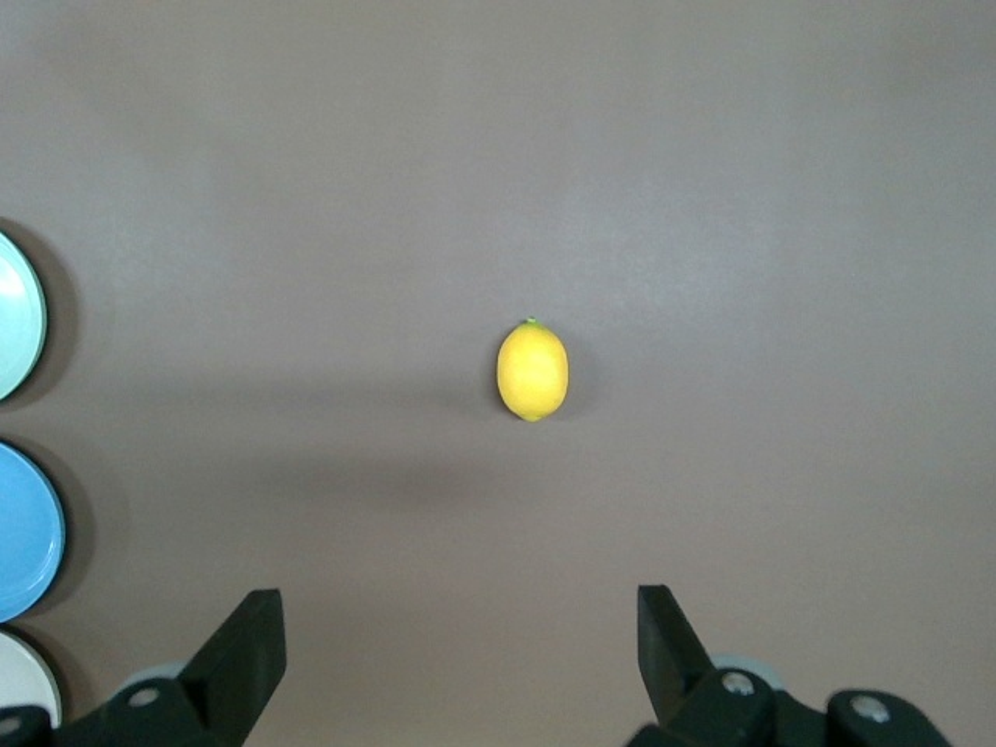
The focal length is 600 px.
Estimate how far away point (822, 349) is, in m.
0.562
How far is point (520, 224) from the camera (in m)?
0.563
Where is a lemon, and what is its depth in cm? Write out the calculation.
Pixel: (531, 357)
Edge pixels: (532, 318), (532, 420)
Size in the image = 420 - 318 = 102 px
Real size ≈ 9.2 cm
Depth = focal length × real size / size in the image = 600 × 9.2 / 102 = 54.1 cm
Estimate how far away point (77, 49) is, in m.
0.565
